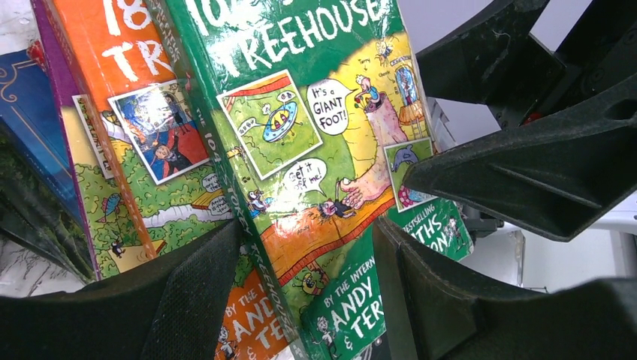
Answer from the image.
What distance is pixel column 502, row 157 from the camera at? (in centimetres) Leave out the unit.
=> 13.9
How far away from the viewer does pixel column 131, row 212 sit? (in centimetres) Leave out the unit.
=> 13.8
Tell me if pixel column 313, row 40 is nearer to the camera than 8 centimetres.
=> nope
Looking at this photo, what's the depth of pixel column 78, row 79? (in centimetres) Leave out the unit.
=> 13.1
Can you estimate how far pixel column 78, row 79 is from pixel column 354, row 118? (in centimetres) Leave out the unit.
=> 12.2
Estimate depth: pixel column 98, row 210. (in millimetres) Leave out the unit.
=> 140
